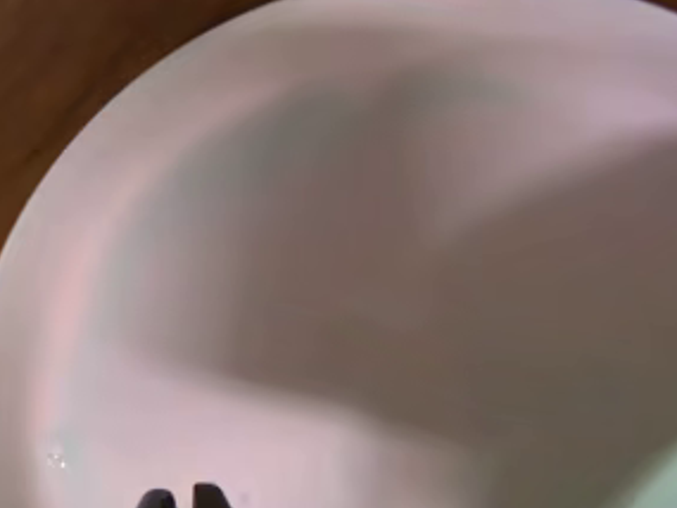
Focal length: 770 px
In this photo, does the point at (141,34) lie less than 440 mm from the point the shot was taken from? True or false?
true
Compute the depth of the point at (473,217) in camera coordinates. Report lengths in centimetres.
about 17.1 cm
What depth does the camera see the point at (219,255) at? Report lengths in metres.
about 0.170 m
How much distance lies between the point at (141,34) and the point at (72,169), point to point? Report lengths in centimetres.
about 4.3 cm
